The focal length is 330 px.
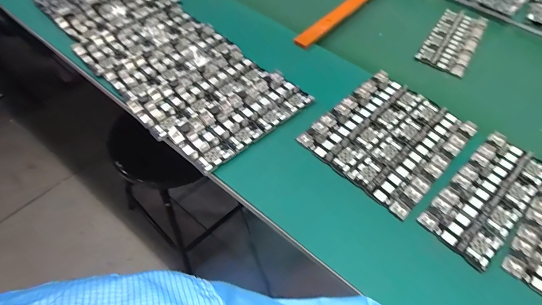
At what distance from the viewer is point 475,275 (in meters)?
0.394

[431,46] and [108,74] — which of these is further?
[431,46]

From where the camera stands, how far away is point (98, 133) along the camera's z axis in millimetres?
1661

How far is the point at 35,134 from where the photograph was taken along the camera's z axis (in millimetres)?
1542

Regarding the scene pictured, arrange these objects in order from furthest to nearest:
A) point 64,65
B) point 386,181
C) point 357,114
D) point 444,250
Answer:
point 64,65
point 357,114
point 386,181
point 444,250

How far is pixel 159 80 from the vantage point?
0.583 metres

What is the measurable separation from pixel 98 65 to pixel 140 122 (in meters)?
0.157

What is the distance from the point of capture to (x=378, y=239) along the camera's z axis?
0.441 m

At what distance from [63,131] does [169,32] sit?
3.916 feet

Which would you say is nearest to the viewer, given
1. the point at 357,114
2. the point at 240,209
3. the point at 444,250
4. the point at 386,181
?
the point at 444,250

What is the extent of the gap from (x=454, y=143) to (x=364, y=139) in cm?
14.4

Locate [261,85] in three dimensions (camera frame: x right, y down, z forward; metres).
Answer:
(-0.015, -0.116, 0.581)

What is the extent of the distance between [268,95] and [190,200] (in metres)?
0.855

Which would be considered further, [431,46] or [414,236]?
[431,46]

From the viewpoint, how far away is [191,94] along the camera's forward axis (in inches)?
22.27

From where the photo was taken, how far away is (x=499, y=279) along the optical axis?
385mm

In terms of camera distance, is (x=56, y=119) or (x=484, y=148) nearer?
(x=484, y=148)

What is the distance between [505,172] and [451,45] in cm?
32.5

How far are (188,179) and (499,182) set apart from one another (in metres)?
0.654

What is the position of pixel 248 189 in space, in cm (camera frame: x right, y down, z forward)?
(-3.2, 5.6, 48.7)

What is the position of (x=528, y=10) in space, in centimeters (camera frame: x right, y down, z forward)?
(59.2, -32.7, 73.0)

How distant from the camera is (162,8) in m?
0.709

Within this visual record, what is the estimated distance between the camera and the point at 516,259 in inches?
15.59
